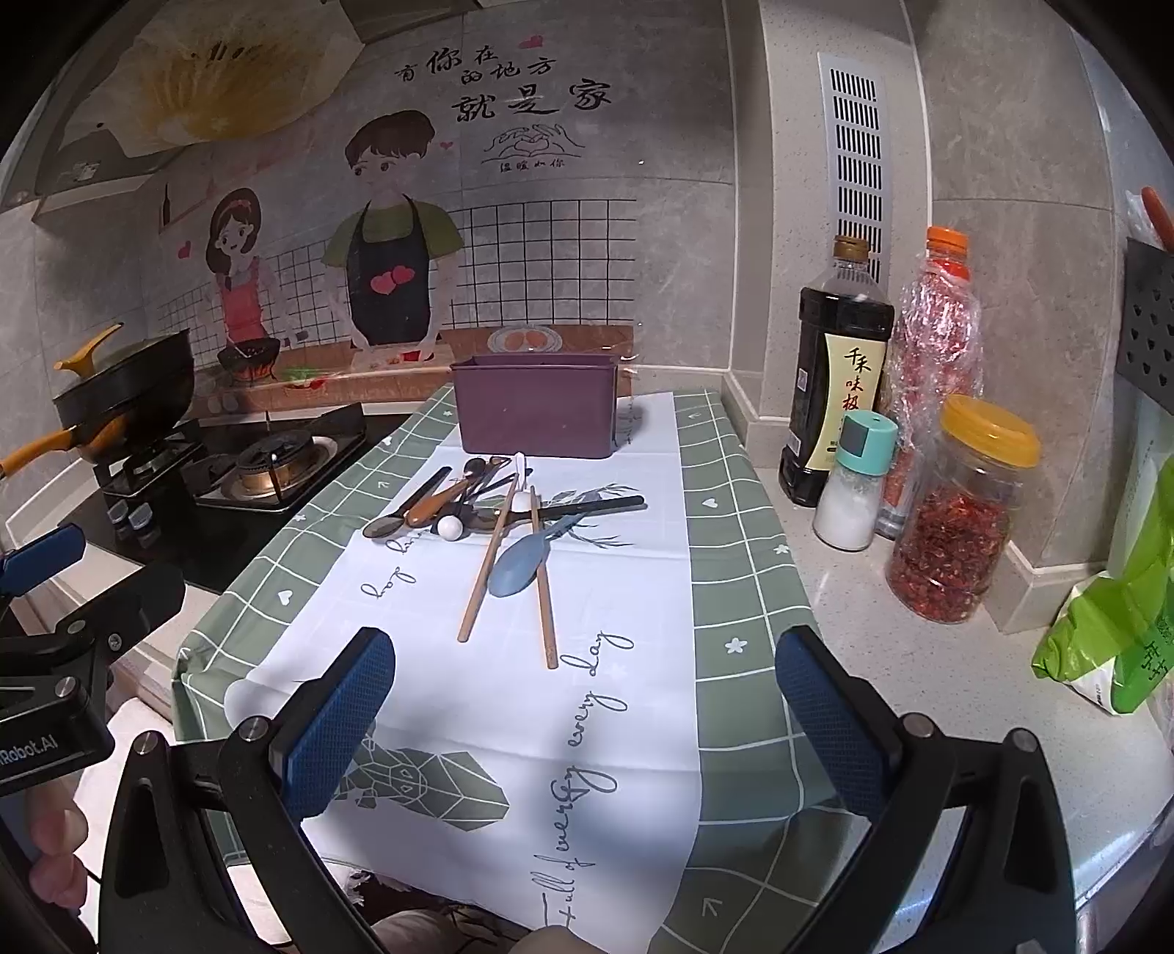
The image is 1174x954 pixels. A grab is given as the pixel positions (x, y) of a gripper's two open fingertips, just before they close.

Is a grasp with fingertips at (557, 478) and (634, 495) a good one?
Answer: No

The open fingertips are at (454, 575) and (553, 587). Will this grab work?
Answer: No

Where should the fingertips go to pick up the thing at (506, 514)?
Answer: [[479, 534], [569, 542]]

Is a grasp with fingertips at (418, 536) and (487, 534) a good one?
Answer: Yes

